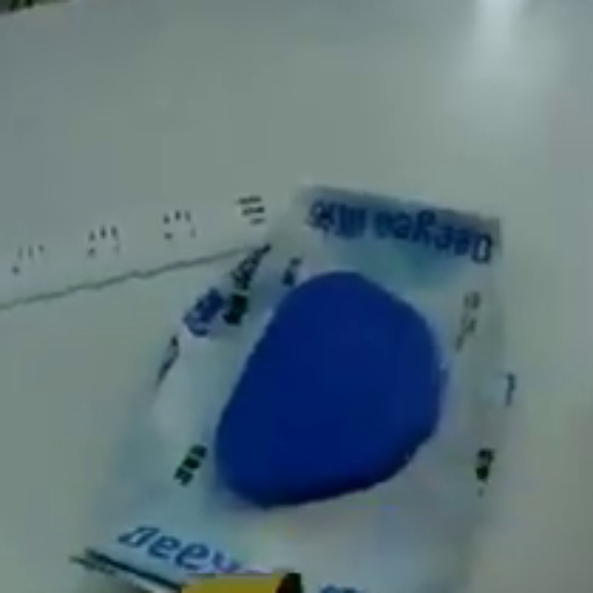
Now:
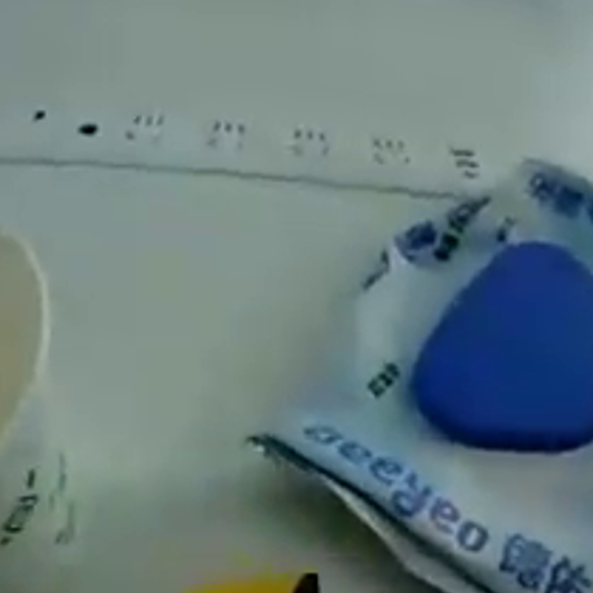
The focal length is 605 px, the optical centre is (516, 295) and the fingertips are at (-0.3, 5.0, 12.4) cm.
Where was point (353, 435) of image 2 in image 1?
[164, 528]
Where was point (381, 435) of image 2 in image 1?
[192, 521]
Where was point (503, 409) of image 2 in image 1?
[307, 460]
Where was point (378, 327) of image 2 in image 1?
[177, 413]
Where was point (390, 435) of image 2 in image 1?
[200, 518]
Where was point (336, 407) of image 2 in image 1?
[148, 504]
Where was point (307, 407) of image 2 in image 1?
[124, 511]
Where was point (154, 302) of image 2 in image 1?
out of view
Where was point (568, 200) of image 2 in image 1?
[351, 218]
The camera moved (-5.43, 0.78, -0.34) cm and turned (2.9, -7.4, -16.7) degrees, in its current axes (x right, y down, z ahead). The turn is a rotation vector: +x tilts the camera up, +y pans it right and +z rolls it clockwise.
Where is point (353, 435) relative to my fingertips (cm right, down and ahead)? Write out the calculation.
Same point in image 1: (164, 528)
Lens distortion: too large to triangulate
Depth by eye ≈ 15.6 cm
Right of the camera ≈ -4.4 cm
Down from the camera ≈ 3.8 cm
From the fingertips = (right, down, depth) - fingertips = (-4.4, 3.8, 15.6) - (-0.3, 5.0, 12.4) = (-4.1, -1.2, 3.2) cm
Between the fingers? no
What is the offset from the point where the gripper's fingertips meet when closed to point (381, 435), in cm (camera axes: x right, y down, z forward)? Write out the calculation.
Same point in image 1: (192, 521)
Lens distortion: too large to triangulate
Depth by eye ≈ 16.0 cm
Right of the camera ≈ -3.7 cm
Down from the camera ≈ 3.8 cm
From the fingertips = (right, down, depth) - fingertips = (-3.7, 3.8, 16.0) - (-0.3, 5.0, 12.4) = (-3.4, -1.2, 3.6) cm
Between the fingers? no
